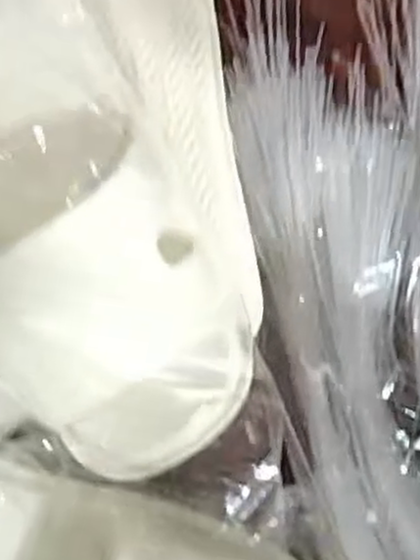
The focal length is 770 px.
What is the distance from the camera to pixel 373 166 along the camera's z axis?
0.393 m

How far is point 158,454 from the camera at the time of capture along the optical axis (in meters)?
0.390

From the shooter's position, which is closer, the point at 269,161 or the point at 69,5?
the point at 69,5

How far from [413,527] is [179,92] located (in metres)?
0.237

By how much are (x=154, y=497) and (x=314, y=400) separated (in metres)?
0.093

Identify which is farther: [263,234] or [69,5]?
[263,234]

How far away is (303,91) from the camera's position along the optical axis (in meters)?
0.403

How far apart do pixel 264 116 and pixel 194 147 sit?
5.2 cm

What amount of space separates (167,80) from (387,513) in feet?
0.765

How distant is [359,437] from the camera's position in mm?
382

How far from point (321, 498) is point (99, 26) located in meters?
0.251

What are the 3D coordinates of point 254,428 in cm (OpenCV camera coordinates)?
(2.2, 7.2, 39.0)

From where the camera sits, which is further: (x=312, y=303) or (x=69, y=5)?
(x=312, y=303)

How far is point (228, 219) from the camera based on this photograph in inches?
14.92

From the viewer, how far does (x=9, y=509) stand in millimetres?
389

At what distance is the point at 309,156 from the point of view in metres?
0.400

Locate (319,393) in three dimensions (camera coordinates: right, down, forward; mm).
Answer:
(54, 54, 386)

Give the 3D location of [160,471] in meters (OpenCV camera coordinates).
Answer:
(-0.024, 0.093, 0.396)

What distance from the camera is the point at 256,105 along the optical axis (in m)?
0.408

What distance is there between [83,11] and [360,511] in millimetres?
271

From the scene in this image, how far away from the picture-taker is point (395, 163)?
0.391m
